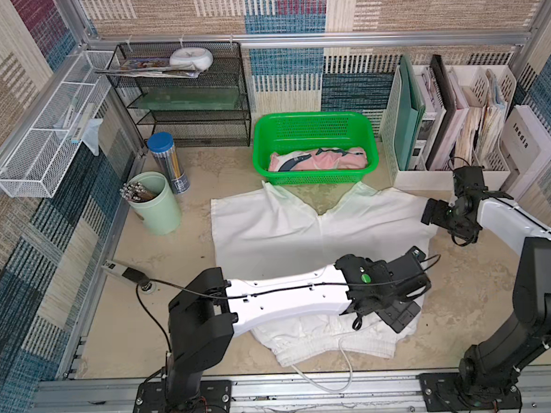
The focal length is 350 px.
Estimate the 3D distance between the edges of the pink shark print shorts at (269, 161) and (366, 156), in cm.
29.7
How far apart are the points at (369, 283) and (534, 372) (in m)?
0.558
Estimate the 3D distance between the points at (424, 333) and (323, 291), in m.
0.473
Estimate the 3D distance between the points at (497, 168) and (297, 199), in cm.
62.1
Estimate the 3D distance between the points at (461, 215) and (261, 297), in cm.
48.2
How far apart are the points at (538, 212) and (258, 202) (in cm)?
78.9
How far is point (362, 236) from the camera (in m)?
0.984
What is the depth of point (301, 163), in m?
1.068
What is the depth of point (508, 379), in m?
0.643
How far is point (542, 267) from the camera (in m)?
0.482
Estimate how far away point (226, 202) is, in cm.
106.7
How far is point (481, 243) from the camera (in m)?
0.981
